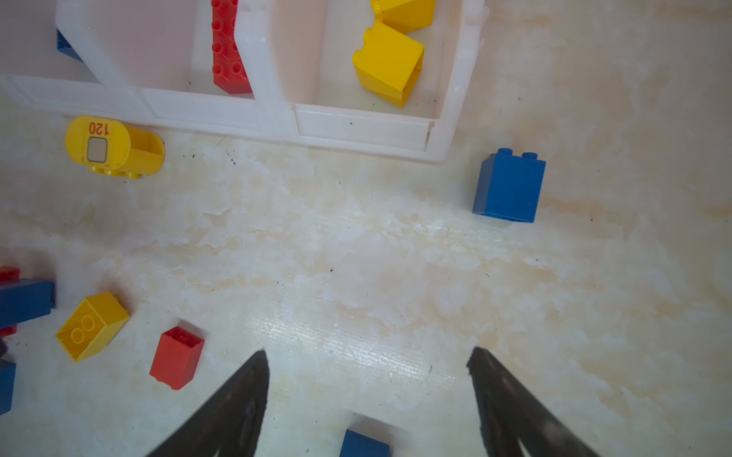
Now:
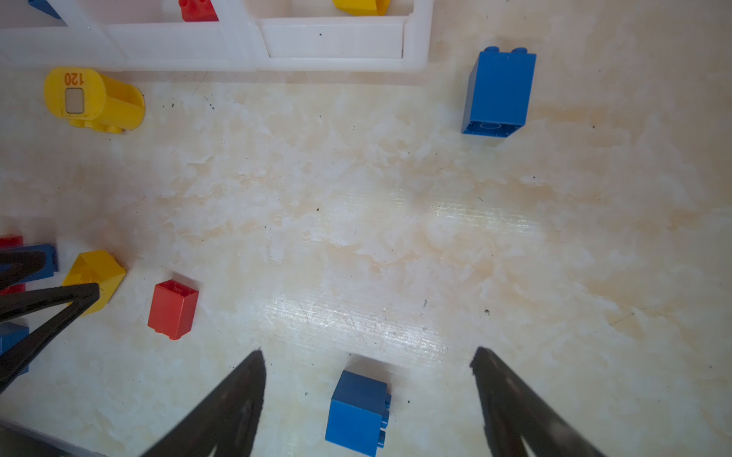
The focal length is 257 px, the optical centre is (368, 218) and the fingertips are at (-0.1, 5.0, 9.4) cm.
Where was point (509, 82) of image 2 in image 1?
[521, 184]
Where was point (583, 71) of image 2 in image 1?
[583, 169]
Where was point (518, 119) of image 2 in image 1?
[528, 217]
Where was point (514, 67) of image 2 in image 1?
[525, 171]
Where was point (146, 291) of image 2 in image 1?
[149, 337]
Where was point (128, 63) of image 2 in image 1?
[157, 121]
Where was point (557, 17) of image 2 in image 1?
[562, 119]
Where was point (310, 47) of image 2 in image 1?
[340, 131]
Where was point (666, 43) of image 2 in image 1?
[655, 154]
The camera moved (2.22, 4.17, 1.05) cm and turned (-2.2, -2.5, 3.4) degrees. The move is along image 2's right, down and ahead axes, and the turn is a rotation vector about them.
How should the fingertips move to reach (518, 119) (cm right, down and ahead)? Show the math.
Same point in image 1: (528, 217)
Lens distortion: small, but non-square pixels can throw off triangulation
Depth by eye ≈ 15.2 cm
Right of the camera ≈ 8.9 cm
Down from the camera ≈ -5.5 cm
Offset = (right, down, depth) - fingertips = (8.9, -5.5, 15.2) - (-0.1, 5.0, 9.4) = (9.0, -10.5, 5.8) cm
Between the fingers? no
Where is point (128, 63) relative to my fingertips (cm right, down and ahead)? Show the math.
Same point in image 1: (157, 121)
Lens distortion: small
Without the rotation = (157, 121) rotated by (2.2, 2.5, -3.4) degrees = (167, 125)
Shift in y = 125 - 63 = 62 px
Pixels from centre = 125 - 218 = -93 px
Depth = (focal length · move down - pixels from centre · move ahead) / shift = (257 · 4.17 - (-93) · 1.05) / 62 = (1071.69 - (-97.65)) / 62 = 1169.34 / 62 = 18.9 cm
Right of the camera ≈ -17.8 cm
Down from the camera ≈ -10.7 cm
Offset = (right, down, depth) - fingertips = (-17.8, -10.7, 18.9) - (-0.1, 5.0, 9.4) = (-17.7, -15.7, 9.5) cm
Between the fingers? no
